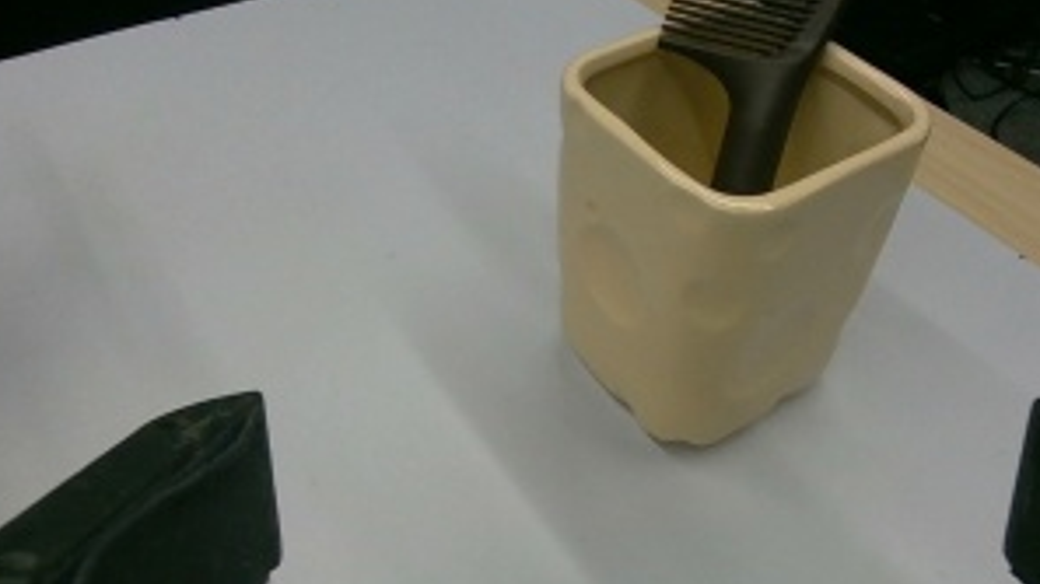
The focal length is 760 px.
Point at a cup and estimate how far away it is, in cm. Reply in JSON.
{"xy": [716, 278], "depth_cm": 19.3}
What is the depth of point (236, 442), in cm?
7.7
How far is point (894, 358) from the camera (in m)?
0.291
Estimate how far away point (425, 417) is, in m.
0.270
